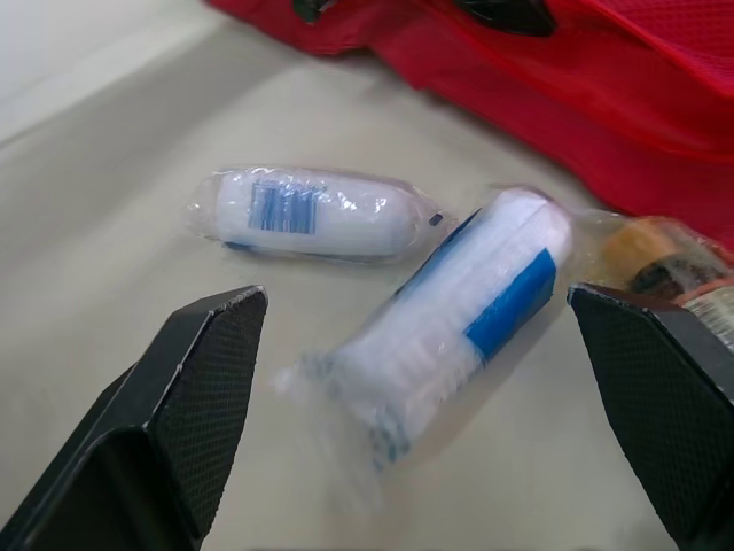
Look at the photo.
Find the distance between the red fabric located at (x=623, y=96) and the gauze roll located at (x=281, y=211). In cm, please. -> 12.5 centimeters
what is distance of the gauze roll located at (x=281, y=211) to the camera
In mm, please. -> 155 millimeters
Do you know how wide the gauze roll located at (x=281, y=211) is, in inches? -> 1.2 inches
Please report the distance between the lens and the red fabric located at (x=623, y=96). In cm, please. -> 15.3 centimeters
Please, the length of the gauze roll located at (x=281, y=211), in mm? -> 100 millimeters
